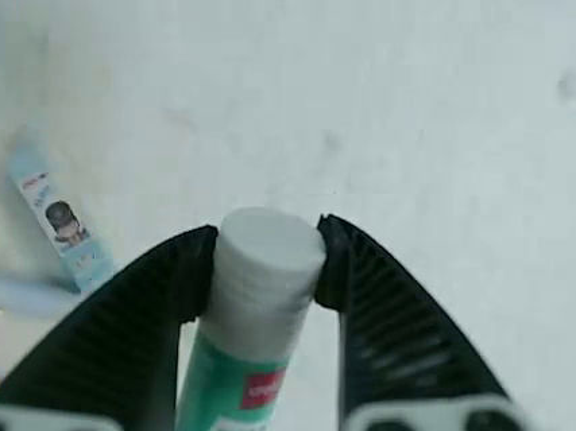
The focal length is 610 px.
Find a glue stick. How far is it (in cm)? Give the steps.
Pixel: (269, 252)
Endpoints: (197, 336), (289, 357)
Span in pixels = √((289 − 197)² + (357 − 336)²) = 94 px
True span ≈ 2.0 cm
Distance = focal length × true span ÷ span in pixels = 610 × 2.0 ÷ 94 = 13.0 cm
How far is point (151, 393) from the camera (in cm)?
8.5
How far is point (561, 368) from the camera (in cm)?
28.3
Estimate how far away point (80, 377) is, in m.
0.086
